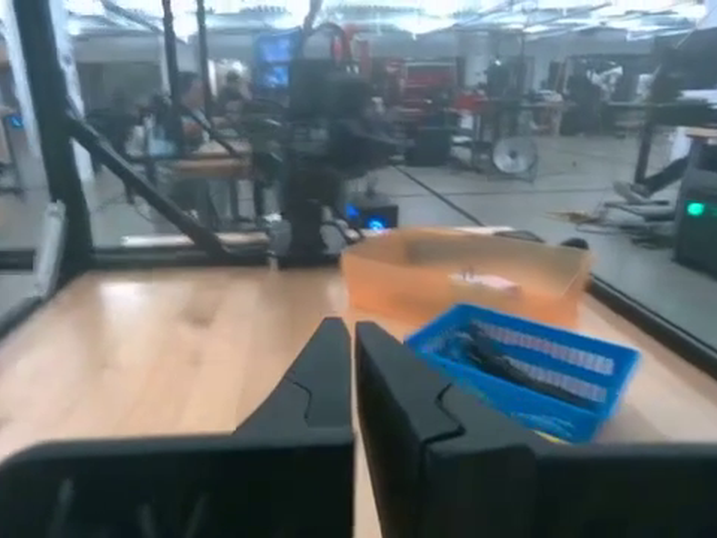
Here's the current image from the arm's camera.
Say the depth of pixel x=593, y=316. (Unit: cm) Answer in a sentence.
The distance between the lens and pixel x=593, y=316 is 59.9 cm.

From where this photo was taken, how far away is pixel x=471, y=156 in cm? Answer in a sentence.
The estimated depth of pixel x=471, y=156 from the camera is 431.1 cm.

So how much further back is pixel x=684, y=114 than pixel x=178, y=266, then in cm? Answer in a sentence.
The depth gap between pixel x=178, y=266 and the farther pixel x=684, y=114 is 301.3 cm.

